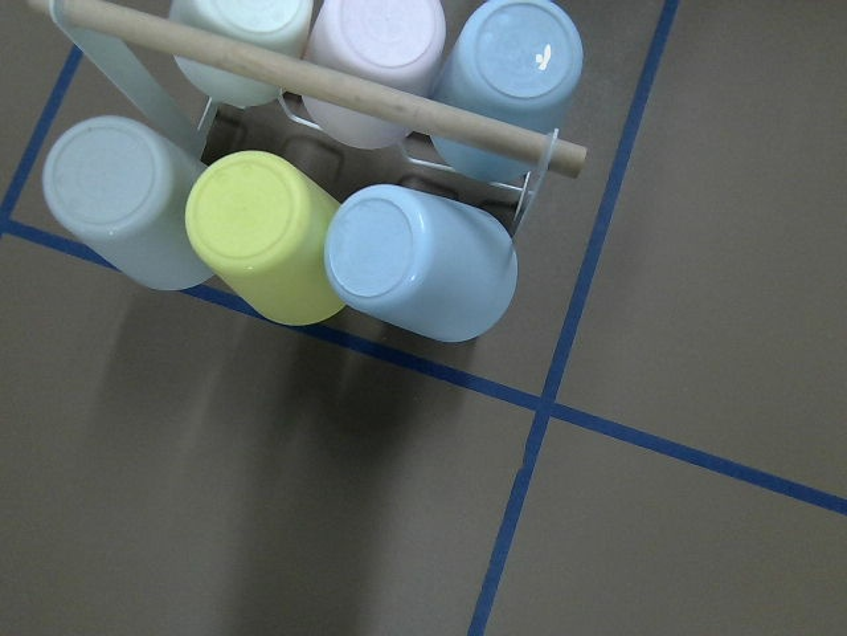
The blue cup at (x=421, y=261) width, in mm?
Answer: 63
